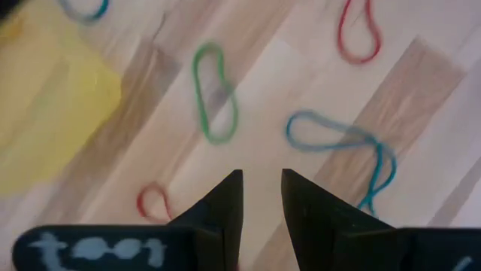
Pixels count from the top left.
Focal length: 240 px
Compared with the jaws, the translucent yellow plastic bin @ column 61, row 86 is off to the left.
In the gripper's camera frame, the direction toward the translucent yellow plastic bin is up.
